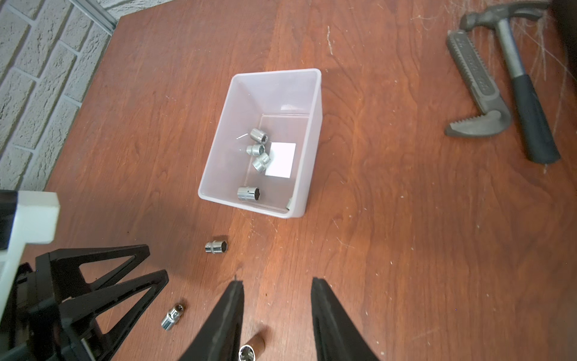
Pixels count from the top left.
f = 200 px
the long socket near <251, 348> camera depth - 8.0 in.
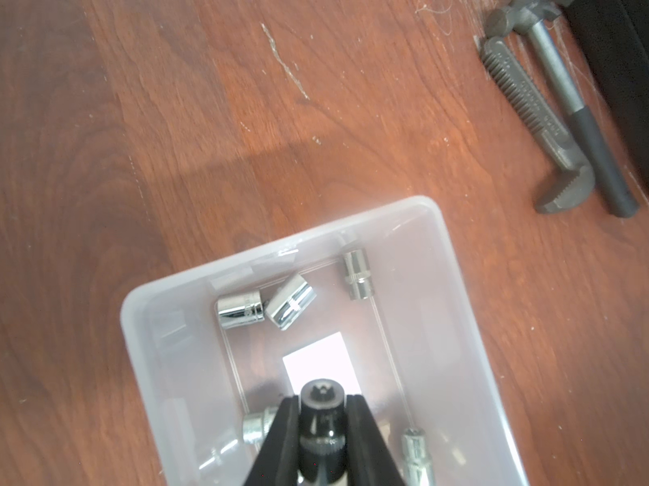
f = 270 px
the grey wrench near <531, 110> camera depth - 7.8 in.
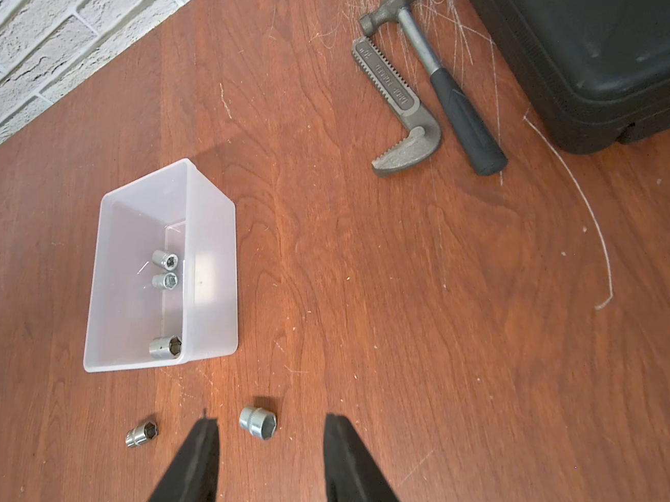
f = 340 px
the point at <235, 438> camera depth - 10.4 in.
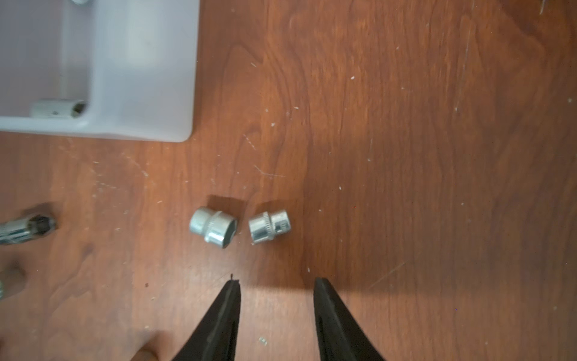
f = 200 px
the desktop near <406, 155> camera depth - 4.9 in.
